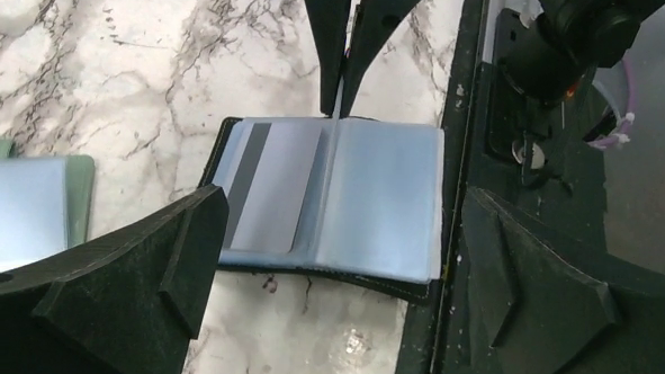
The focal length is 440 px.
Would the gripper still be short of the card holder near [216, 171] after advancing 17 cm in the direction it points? no
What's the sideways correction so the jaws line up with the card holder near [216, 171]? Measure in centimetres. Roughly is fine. left 8 cm
